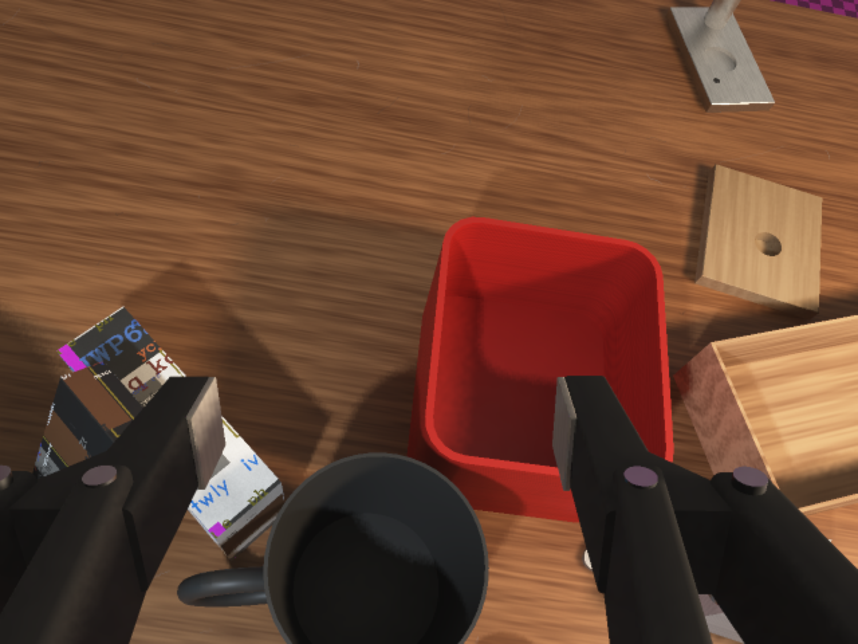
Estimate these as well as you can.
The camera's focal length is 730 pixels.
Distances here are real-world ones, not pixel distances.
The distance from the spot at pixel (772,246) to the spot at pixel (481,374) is 24.0 cm.
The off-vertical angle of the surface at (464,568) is 4 deg.
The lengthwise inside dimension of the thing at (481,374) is 12.8 cm.
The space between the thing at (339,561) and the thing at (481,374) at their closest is 1.0 cm.
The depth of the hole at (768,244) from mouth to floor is 1.0 cm.
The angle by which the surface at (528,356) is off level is 0 deg.
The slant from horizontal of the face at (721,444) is 90 deg.
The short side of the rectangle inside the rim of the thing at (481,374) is 11.2 cm.
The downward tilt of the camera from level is 62 deg.
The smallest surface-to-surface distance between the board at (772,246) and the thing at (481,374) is 8.0 cm.
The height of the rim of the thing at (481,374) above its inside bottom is 8.2 cm.
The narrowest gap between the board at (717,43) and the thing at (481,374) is 21.9 cm.
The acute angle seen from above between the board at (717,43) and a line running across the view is 81 deg.
